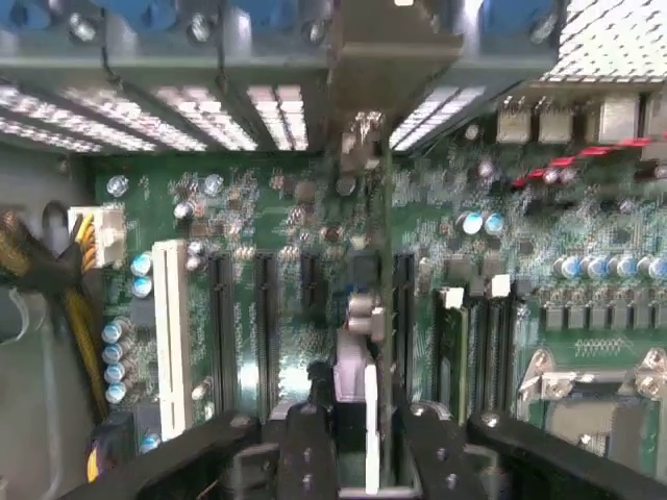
the depth at pixel (550, 214)? Tell me briefly.
Answer:
Approximately 188 mm.
Does pixel (270, 93) or pixel (94, 259) sit farther from the camera? Tell me briefly.
Answer:
pixel (94, 259)
Checking: how far is pixel (301, 15) from my camera right now? Tell me briefly.
Answer:
I'd say 70 mm.
Estimate the distance from the camera to pixel (336, 38). Tell me briefly.
Answer:
69 mm from the camera.
